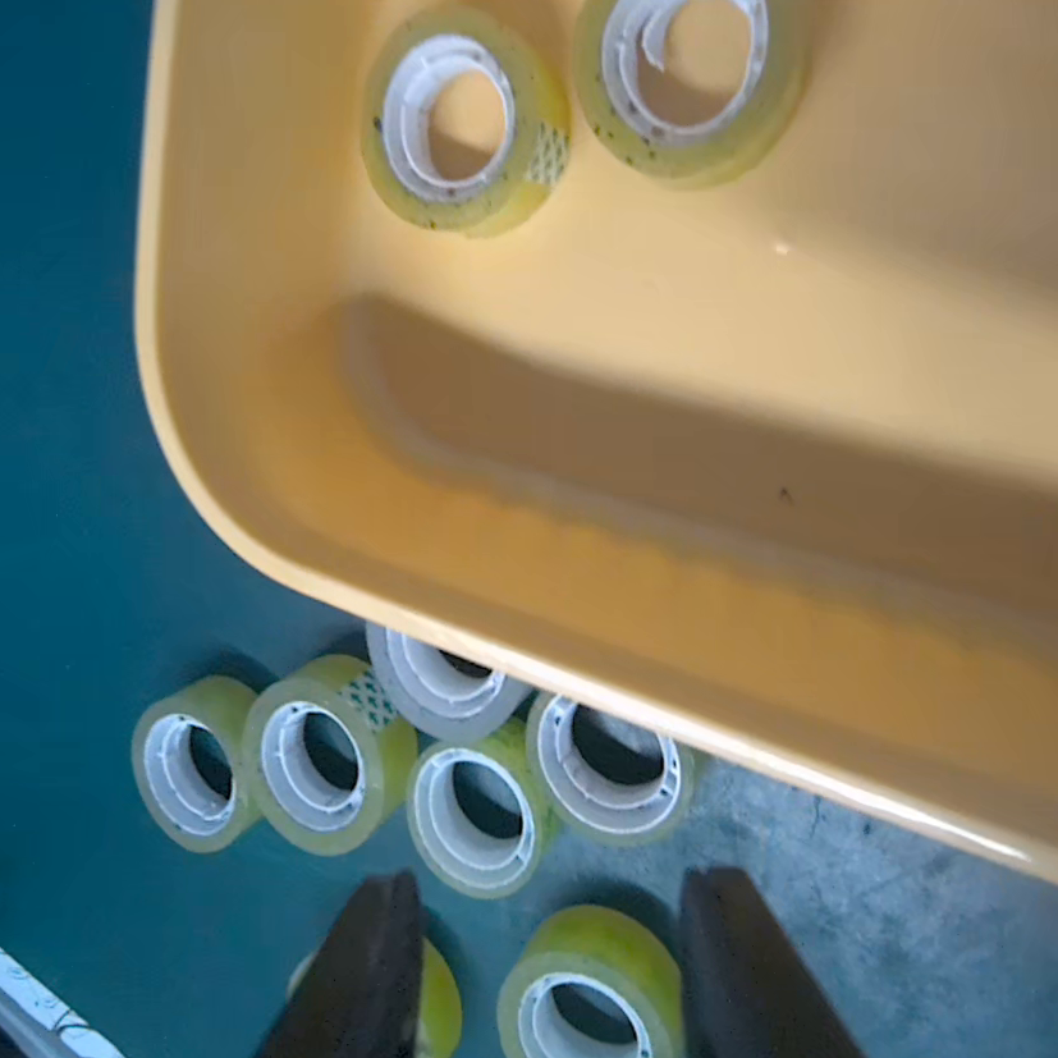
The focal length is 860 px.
Question: To bring the yellowish roll at 449,46 over to the tape roll at 594,962, does the robot need to move it down or up in the image?
Answer: down

Question: Is the width of the yellowish roll at 449,46 small enough for fingers that open to 20 millimeters? Return a boolean.
Answer: False

